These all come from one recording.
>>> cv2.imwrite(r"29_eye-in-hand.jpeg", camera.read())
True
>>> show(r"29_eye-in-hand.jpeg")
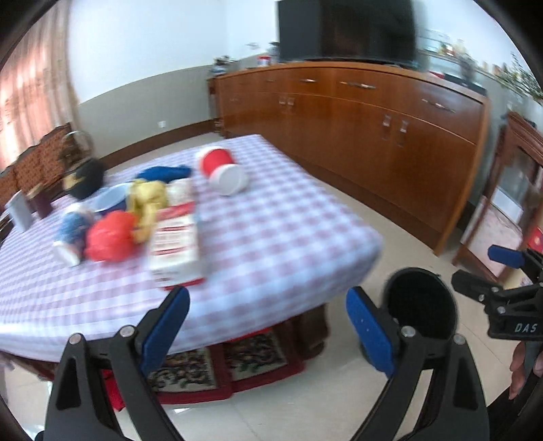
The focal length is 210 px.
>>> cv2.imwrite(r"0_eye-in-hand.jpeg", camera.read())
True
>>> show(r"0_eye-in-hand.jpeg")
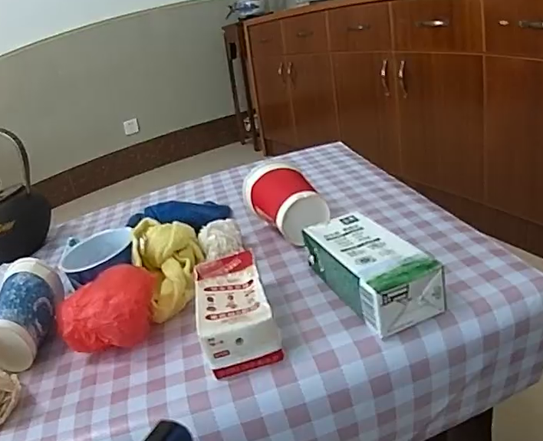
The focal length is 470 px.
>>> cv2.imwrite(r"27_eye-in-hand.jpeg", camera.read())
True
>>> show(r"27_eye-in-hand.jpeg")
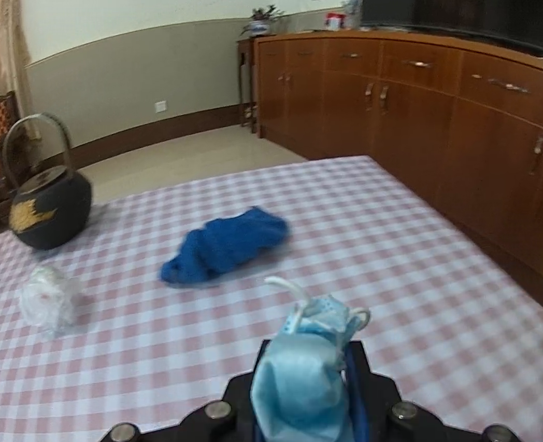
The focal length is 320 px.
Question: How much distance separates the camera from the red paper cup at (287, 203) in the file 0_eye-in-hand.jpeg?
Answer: 43.2 centimeters

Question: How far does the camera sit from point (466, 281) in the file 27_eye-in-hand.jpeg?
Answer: 27.3 centimeters

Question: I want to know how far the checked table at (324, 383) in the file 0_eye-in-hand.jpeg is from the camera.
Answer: 28.3 centimeters

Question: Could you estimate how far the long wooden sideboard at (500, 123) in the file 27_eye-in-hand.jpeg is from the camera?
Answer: 78.0 centimeters

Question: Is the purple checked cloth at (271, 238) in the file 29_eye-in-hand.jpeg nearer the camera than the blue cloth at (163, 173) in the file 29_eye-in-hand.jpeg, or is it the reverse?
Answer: The purple checked cloth

